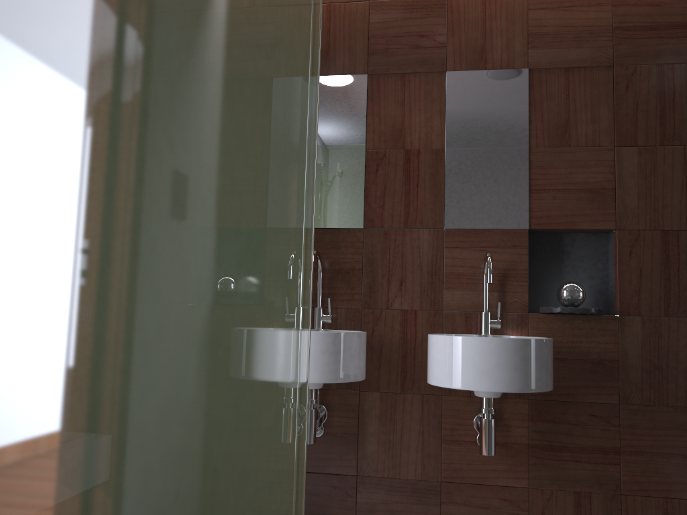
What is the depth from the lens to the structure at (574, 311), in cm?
221.2
